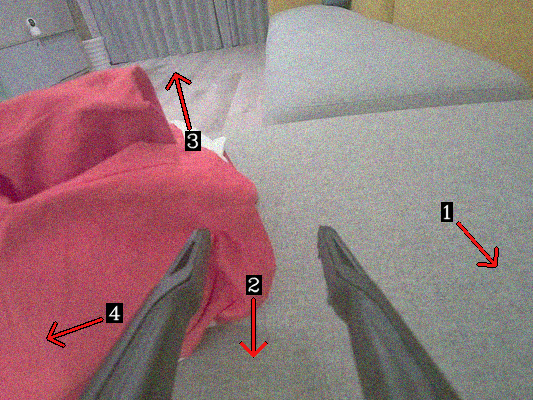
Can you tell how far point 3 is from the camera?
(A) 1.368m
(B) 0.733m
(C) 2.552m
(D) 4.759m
C
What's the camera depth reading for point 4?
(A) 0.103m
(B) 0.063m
A
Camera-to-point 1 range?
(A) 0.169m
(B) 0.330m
A
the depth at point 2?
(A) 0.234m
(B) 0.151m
B
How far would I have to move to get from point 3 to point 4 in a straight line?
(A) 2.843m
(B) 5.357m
A
